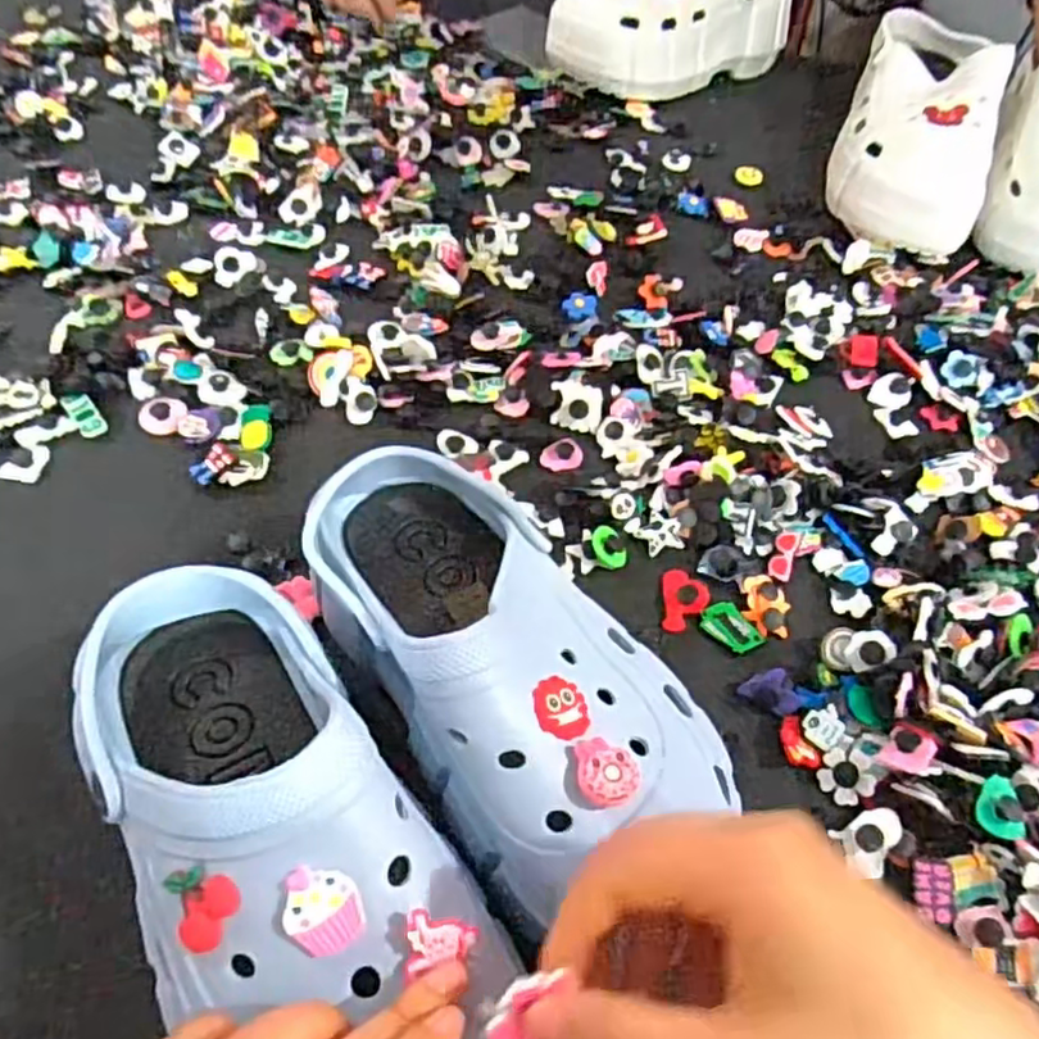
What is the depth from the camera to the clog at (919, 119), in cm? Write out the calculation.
Opposite edges: (953, 30), (881, 246)
Actual span parallel to the image plane ≈ 18.3 cm
Span in the image = √((953 - 881)² + (246 - 30)²) = 228 px
Focal length ≈ 810 px
Distance from the camera = focal length × actual span / span in the image = 810 × 18.3 / 228 = 65.0 cm
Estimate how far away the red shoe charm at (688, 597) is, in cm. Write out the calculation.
Opposite edges: (679, 569), (679, 634)
Actual span parallel to the image plane ≈ 3.4 cm
Span in the image = 634 - 569 = 65 px
Distance from the camera = focal length × actual span / span in the image = 810 × 3.4 / 65 = 42.4 cm
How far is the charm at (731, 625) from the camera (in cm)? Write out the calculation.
Opposite edges: (707, 606), (752, 651)
Actual span parallel to the image plane ≈ 3.3 cm
Span in the image = √((752 - 707)² + (651 - 606)²) = 64 px
Distance from the camera = focal length × actual span / span in the image = 810 × 3.3 / 64 = 41.8 cm
